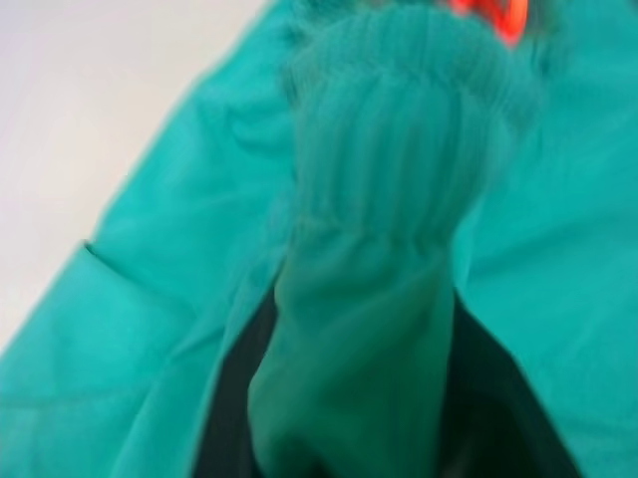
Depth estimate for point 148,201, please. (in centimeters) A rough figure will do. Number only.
15

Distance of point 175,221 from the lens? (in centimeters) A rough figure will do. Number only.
14

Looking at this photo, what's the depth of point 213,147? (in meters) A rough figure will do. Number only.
0.15

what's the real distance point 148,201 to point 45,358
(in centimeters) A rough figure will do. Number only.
6

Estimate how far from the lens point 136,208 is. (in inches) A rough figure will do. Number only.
6

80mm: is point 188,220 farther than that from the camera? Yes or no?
yes

